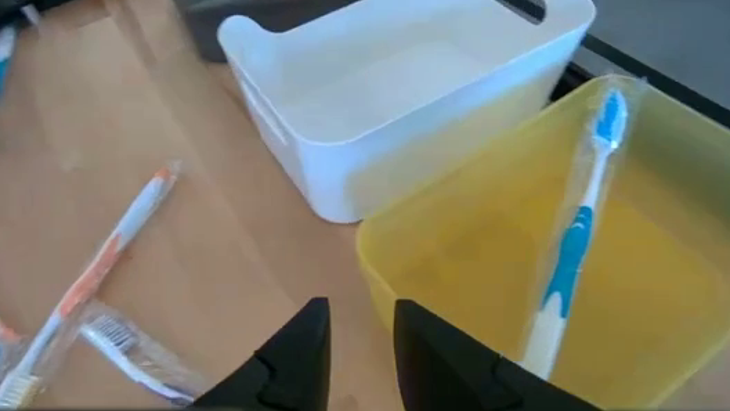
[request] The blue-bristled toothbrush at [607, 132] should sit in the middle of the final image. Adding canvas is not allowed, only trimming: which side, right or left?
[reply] left
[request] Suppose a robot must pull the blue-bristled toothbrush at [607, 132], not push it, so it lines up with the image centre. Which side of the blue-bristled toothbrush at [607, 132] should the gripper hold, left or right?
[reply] left
